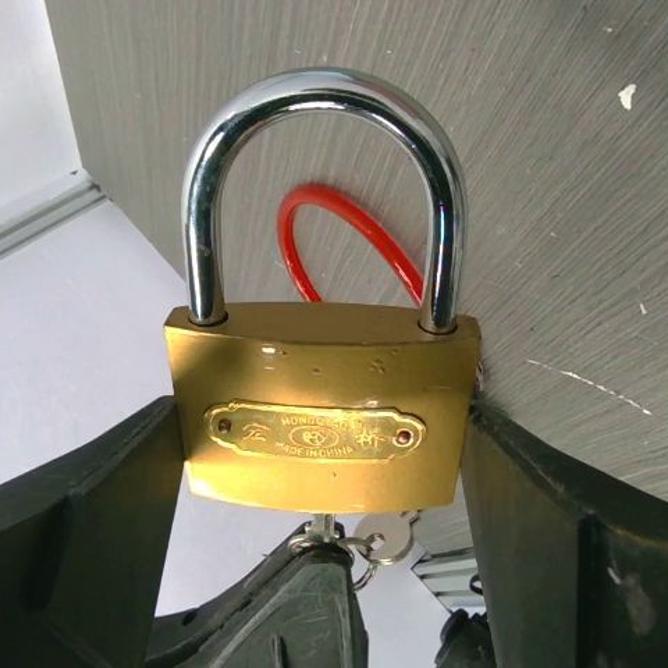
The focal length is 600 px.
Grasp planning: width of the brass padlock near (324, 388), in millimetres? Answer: Looks like 54mm.
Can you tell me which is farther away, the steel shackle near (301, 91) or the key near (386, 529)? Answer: The more distant is the key.
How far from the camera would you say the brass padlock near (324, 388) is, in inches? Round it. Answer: I'd say 5in.
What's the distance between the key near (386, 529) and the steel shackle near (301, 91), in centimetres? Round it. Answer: Close to 13cm.
